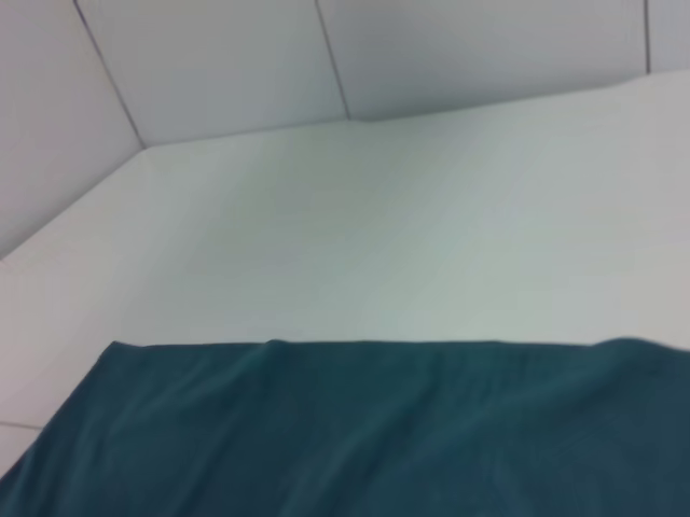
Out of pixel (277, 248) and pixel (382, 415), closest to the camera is pixel (382, 415).
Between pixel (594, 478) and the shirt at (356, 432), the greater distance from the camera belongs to the shirt at (356, 432).
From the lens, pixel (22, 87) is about 0.91 metres away.
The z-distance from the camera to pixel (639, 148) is 0.65 metres.
